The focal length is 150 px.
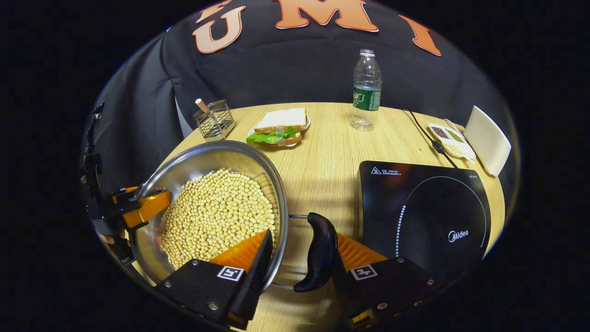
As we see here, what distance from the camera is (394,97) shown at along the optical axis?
0.415m

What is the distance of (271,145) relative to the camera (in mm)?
301

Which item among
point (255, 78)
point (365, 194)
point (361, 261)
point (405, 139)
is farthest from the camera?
point (255, 78)

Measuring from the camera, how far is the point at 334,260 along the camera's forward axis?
0.086 metres

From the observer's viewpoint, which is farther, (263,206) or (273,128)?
(273,128)

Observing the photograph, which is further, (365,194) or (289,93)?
(289,93)

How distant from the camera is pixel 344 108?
16.73 inches

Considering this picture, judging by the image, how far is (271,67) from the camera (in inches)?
17.80

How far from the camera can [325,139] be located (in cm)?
31.4

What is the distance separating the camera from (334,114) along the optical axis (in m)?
0.402

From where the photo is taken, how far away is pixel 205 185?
0.213 meters

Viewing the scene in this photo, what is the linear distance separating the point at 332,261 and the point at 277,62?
0.657m

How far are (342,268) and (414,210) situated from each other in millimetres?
113

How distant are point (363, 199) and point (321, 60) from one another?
0.537 meters

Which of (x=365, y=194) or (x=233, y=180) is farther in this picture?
(x=233, y=180)

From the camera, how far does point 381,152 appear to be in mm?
262

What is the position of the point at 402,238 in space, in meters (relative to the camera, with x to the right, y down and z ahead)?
(0.106, 0.078, 0.100)

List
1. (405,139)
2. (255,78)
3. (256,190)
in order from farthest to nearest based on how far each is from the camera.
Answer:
(255,78) > (405,139) > (256,190)

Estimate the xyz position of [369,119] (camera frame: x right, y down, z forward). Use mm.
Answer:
(173, -131, 293)

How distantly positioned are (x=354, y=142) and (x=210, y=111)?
349 millimetres

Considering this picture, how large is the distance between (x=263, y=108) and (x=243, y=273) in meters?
0.559

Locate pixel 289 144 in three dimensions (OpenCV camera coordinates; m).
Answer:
(-0.013, -0.058, 0.295)

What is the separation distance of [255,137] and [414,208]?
1.051 ft
